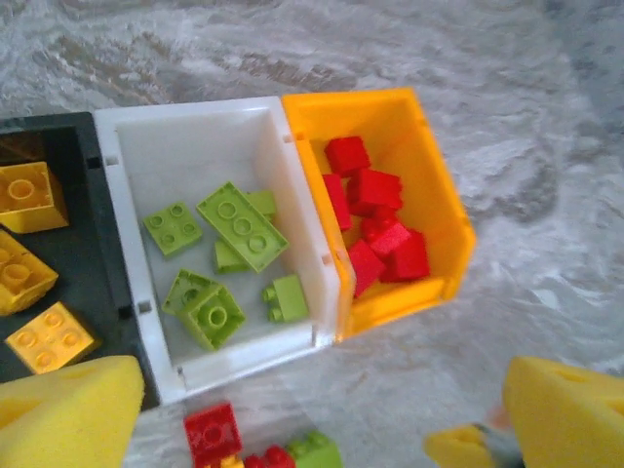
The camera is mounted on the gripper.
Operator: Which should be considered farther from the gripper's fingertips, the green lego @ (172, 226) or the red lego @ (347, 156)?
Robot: the red lego
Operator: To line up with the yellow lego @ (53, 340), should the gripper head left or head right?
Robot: left
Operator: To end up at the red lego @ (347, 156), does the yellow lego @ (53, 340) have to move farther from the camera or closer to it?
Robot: farther
